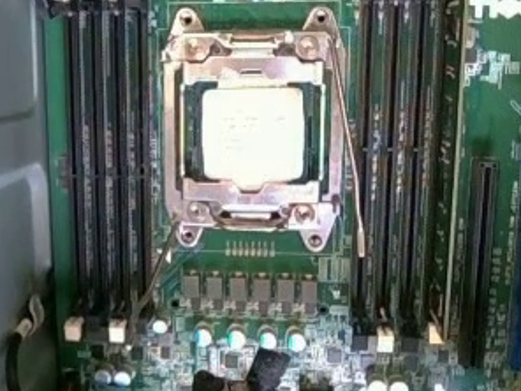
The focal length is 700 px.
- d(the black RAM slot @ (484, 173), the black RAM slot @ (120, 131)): 15.2 cm
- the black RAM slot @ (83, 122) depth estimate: 30.7 cm
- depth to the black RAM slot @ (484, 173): 28.0 cm
